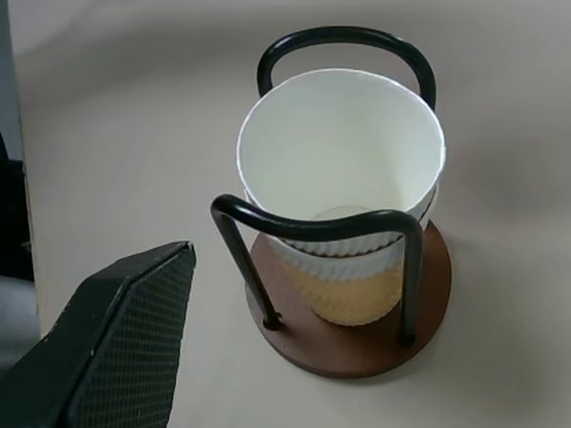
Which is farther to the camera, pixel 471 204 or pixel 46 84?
pixel 46 84

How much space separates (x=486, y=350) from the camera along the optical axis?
0.25 m

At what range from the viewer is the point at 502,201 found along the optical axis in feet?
0.94

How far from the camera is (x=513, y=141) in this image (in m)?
0.31

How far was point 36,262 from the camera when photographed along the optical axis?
0.31 metres

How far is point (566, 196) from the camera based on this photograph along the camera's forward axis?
0.938ft

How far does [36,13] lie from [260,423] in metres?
0.35

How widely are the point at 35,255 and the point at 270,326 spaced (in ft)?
0.48

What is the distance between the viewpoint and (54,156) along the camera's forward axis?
35.1 cm

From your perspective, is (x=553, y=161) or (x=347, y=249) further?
(x=553, y=161)

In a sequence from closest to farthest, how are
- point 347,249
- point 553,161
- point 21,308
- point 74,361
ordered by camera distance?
point 74,361 < point 347,249 < point 553,161 < point 21,308

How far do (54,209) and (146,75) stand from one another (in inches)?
4.36

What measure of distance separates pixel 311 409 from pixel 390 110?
0.14 metres

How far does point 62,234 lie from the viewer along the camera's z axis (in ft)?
1.05

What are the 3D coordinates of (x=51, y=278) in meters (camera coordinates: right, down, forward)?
(-0.127, 0.035, 0.306)

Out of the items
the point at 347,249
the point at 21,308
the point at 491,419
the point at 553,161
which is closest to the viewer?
the point at 347,249

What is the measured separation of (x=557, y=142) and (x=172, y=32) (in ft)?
0.89

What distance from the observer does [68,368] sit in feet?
0.21

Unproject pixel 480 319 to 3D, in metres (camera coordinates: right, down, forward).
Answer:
(0.094, 0.051, 0.257)

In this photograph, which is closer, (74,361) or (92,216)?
(74,361)

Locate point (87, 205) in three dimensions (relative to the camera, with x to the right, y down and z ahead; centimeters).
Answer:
(-11.6, -0.5, 32.8)

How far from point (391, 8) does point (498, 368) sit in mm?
259

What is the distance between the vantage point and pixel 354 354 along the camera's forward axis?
0.836 feet
